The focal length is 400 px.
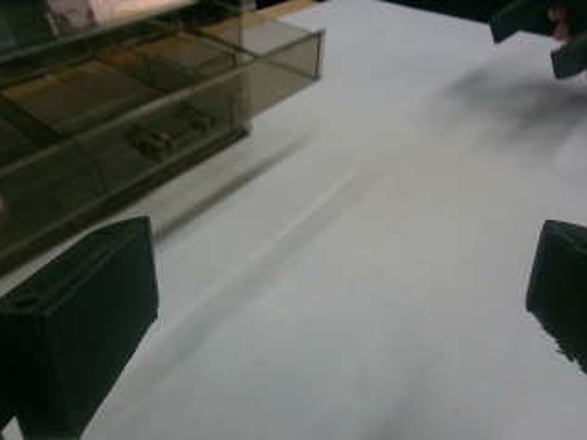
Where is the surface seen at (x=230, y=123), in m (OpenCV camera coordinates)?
(-0.032, -0.049, 0.205)

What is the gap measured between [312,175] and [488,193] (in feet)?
0.409

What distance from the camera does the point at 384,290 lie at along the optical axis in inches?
8.46

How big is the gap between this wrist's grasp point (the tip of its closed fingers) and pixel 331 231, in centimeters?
13.5

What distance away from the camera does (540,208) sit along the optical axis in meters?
0.263

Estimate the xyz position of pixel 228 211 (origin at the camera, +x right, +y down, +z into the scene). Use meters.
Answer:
(-0.042, -0.005, 0.263)

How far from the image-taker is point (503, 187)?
0.279 m

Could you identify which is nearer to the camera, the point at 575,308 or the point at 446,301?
the point at 575,308

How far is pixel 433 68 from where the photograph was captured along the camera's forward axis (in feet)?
1.417

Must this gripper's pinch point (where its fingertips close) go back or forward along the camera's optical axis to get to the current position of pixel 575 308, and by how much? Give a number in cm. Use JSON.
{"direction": "back", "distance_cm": 3.8}

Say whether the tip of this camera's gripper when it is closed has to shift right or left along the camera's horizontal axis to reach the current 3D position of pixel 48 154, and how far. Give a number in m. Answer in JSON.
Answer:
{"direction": "left", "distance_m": 0.101}

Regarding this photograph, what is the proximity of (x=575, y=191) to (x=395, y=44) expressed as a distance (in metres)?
0.296

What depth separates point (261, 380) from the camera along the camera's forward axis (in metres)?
0.180

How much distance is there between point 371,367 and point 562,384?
0.087 metres

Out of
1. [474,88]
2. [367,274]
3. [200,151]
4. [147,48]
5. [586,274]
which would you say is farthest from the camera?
[474,88]

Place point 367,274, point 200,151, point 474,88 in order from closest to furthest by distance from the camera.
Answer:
point 367,274
point 200,151
point 474,88

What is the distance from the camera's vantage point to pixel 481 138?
0.328 meters

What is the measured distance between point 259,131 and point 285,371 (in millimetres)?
213

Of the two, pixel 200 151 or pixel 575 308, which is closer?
pixel 575 308

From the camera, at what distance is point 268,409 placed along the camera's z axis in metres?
0.170

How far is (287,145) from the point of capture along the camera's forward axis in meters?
0.320

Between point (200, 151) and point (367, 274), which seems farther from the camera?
point (200, 151)

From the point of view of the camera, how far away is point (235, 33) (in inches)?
10.57

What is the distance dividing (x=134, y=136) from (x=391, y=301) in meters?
0.148

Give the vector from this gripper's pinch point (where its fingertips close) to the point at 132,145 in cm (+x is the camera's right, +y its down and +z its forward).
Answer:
(-8.0, -3.9, 5.4)

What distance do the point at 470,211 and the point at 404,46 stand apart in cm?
30.2

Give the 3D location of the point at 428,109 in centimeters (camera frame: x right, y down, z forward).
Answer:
(12.5, -10.3, 36.5)
